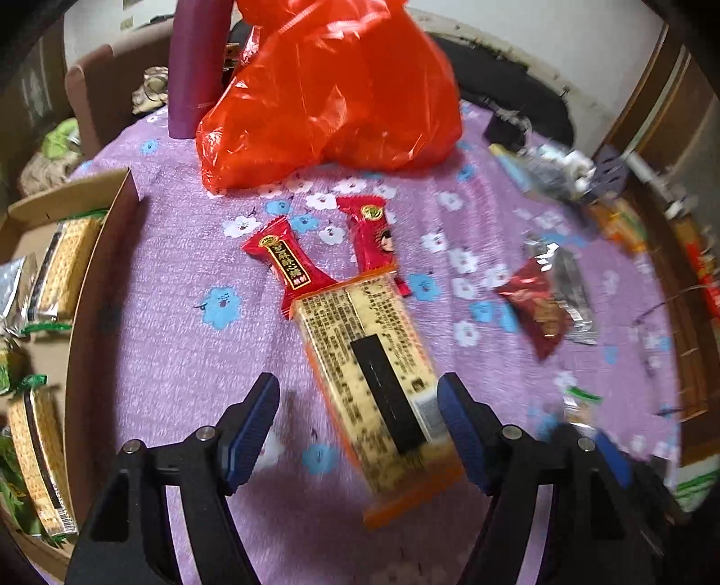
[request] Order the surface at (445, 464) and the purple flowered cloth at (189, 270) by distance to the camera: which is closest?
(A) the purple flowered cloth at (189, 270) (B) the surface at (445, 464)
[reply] (B) the surface at (445, 464)
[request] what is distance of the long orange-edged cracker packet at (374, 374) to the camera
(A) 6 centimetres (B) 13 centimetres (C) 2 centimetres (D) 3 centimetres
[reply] (B) 13 centimetres
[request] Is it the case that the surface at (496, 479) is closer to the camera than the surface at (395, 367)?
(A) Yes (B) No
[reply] (A) Yes
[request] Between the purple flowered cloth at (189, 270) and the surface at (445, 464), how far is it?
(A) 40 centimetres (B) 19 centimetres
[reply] (B) 19 centimetres
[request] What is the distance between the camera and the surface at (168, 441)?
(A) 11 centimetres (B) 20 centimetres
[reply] (A) 11 centimetres
